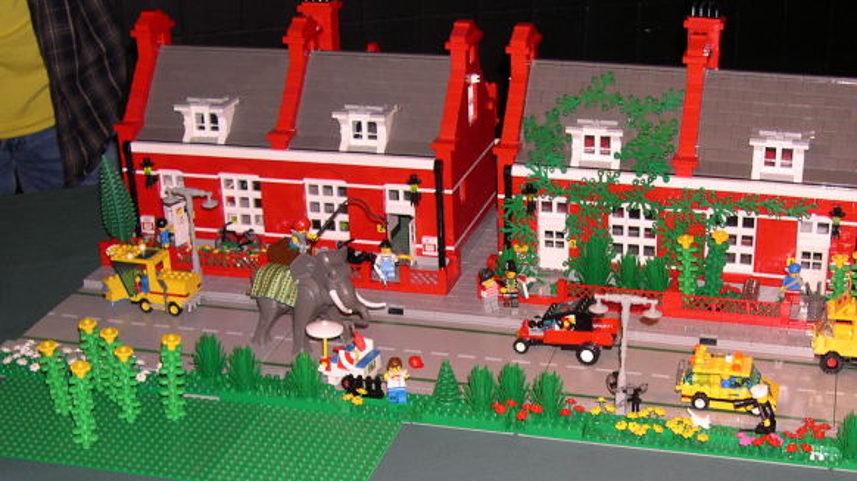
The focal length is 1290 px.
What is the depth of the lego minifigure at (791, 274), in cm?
127.9
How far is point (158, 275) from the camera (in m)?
1.276
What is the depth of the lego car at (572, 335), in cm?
118.7
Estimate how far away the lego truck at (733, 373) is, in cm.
110.1
